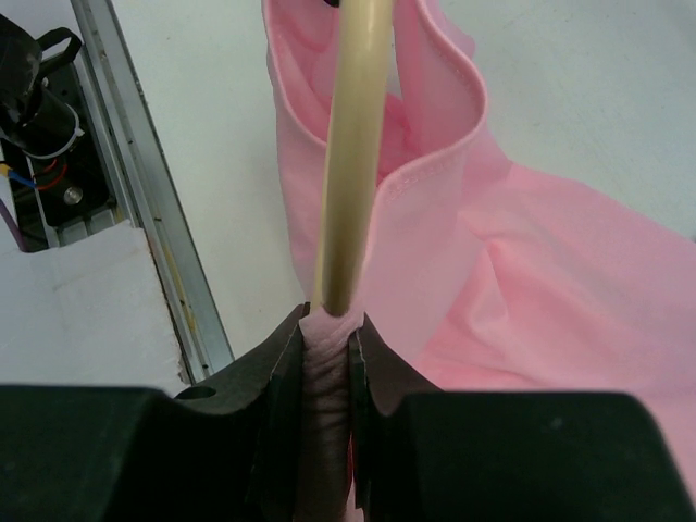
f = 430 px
[request] Work out how far pixel [69, 102] is from the camera's viewpoint. Measure in cm.
[reply] 45.9
[request] From where the camera is, is pixel [629, 301] the more distant one compared to pixel [253, 51]?
[reply] nope
[request] When you look at this photo, can you tell me which of the two, pixel [637, 251] or pixel [94, 207], is positioned farther away from the camera that took it?
[reply] pixel [94, 207]
[request] Along the viewing direction, how far away is pixel [484, 380], in cm?
[reply] 35.4
[request] Tell me how far it is between pixel [569, 166] and pixel [69, 102]. Measure in cm.
[reply] 52.3
[request] What depth does the camera see pixel [569, 166] at, in cm?
[reply] 39.6
[request] how far is pixel [94, 207] from pixel [484, 380] in real life
Measure in cm.
[reply] 40.6
